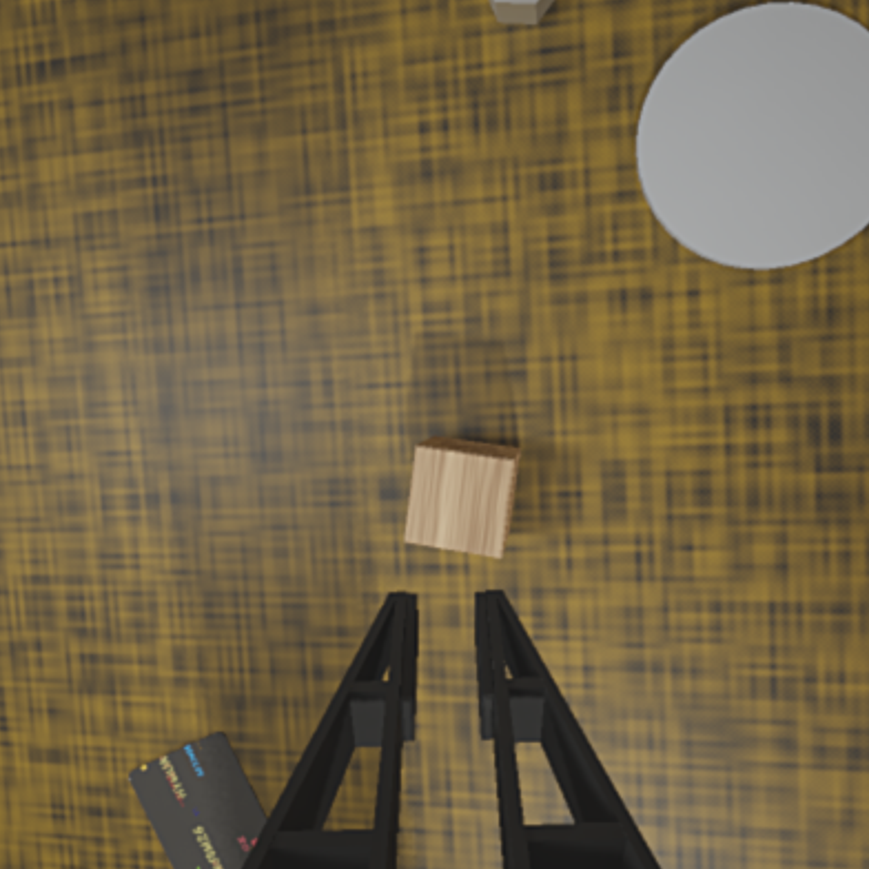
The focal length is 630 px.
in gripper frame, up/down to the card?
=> 22 centimeters down
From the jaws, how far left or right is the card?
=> 11 centimeters to the left
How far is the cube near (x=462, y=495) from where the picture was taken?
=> 22 centimeters
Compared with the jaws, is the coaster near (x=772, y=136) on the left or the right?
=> right
